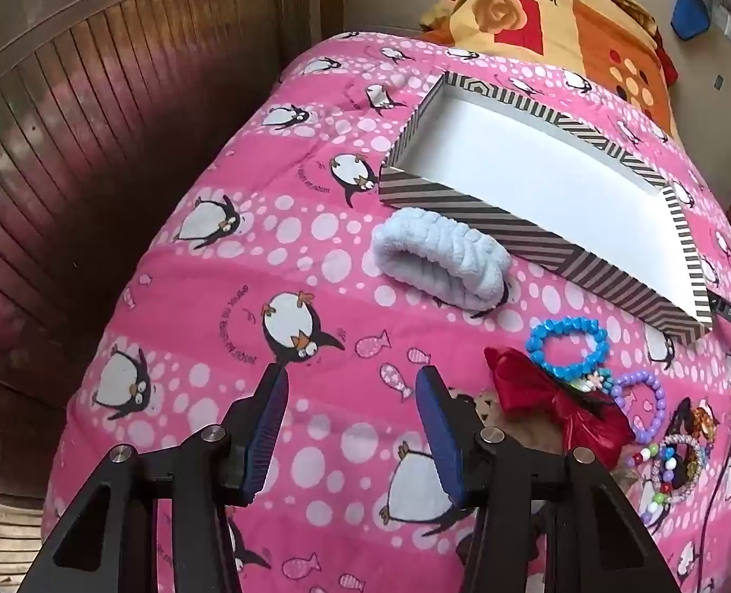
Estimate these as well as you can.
| the point at 139,197 observed depth | 12.2 inches |
| the point at 224,359 range from camera | 6.8 inches |
| camera proximity the point at 347,378 vs the point at 575,96 | the point at 347,378 |
| depth to the point at 500,273 | 7.1 inches |
| distant one of the point at 542,471, the point at 412,166 | the point at 412,166 |
| est. distance the point at 224,359 to the point at 347,378 | 2.8 inches |
| the point at 412,166 → the point at 139,197 length | 12.4 inches |
| dist the point at 500,273 to the point at 542,471 | 5.2 inches |
